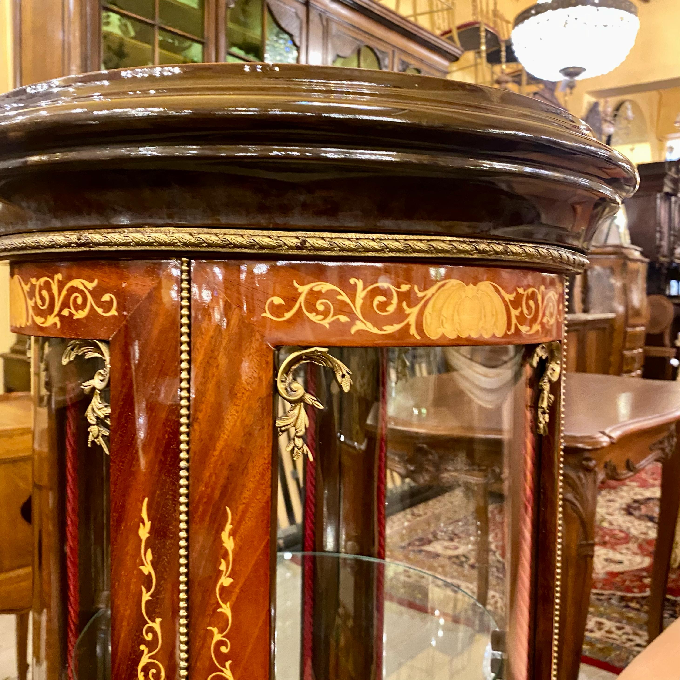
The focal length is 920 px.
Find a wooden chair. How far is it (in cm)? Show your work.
Position in the image: (659, 339)
Edges: (658, 378), (660, 295)
Size in the image = √((660 − 658)² + (378 − 295)²) = 83 px
Physical size ≈ 38.0 cm
Depth = focal length × physical size ÷ size in the image = 920 × 38.0 ÷ 83 = 421.2 cm
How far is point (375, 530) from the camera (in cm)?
142.2
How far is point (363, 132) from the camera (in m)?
0.840
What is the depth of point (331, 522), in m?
1.414
